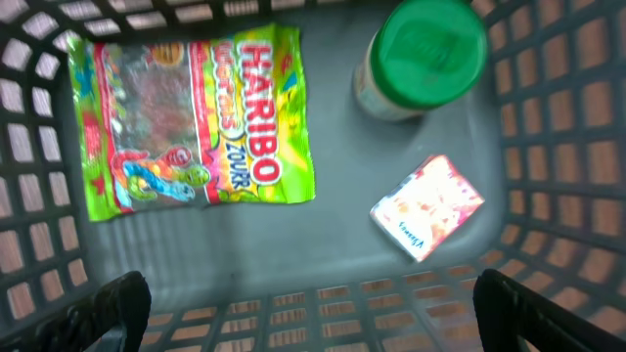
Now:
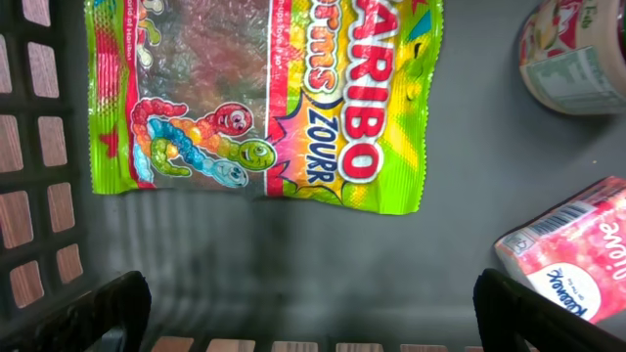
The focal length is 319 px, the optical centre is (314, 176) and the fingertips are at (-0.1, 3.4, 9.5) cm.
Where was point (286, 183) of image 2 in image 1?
[220, 192]
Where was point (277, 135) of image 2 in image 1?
[208, 161]
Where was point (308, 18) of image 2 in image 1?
[215, 89]
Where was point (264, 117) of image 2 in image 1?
[198, 151]
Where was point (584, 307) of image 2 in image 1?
[421, 240]
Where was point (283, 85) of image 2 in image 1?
[206, 130]
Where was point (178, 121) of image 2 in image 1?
[143, 162]
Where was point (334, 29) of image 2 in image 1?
[231, 93]
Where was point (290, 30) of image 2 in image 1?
[205, 98]
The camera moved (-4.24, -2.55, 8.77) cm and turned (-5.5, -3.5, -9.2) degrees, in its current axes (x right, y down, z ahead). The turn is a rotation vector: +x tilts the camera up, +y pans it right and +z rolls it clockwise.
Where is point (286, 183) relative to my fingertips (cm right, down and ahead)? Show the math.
Same point in image 1: (220, 192)
Lens distortion: small
With the camera's turn undone = (220, 192) rotated by (5.5, 3.5, 9.2) degrees = (242, 148)
Disparity in x = 242 - 286 = -44 px
Pixels from centre = 242 - 314 = -72 px
Depth = (focal length * move right - pixels from centre * move ahead) / disparity = (319 * (-4.24) - (-72) * 8.77) / (-44) = (-1352.56 - (-631.44)) / (-44) = -721.12 / (-44) = 16.4 cm
Right of the camera = (x - centre x) * depth / focal length = (286 - 314) * 16.4 / 319 = -1.4 cm
Down from the camera = (y - centre y) * depth / focal length = (183 - 176) * 16.4 / 319 = 0.4 cm
Offset = (right, down, depth) - fingertips = (-1.4, 0.4, 16.4) - (-0.1, 3.4, 9.5) = (-1.3, -3.0, 6.9) cm
Is that point where the fingertips would close? no
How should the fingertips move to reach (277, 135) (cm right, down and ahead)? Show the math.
Same point in image 1: (208, 161)
Lens distortion: small
With the camera's turn undone = (208, 161) rotated by (5.5, 3.5, 9.2) degrees = (234, 116)
Disparity in x = 234 - 277 = -43 px
Pixels from centre = 234 - 314 = -80 px
Depth = (focal length * move right - pixels from centre * move ahead) / disparity = (319 * (-4.24) - (-80) * 8.77) / (-43) = (-1352.56 - (-701.6)) / (-43) = -650.96 / (-43) = 15.1 cm
Right of the camera = (x - centre x) * depth / focal length = (277 - 314) * 15.1 / 319 = -1.8 cm
Down from the camera = (y - centre y) * depth / focal length = (135 - 176) * 15.1 / 319 = -1.9 cm
Offset = (right, down, depth) - fingertips = (-1.8, -1.9, 15.1) - (-0.1, 3.4, 9.5) = (-1.7, -5.3, 5.6) cm
Is that point where the fingertips would close? no
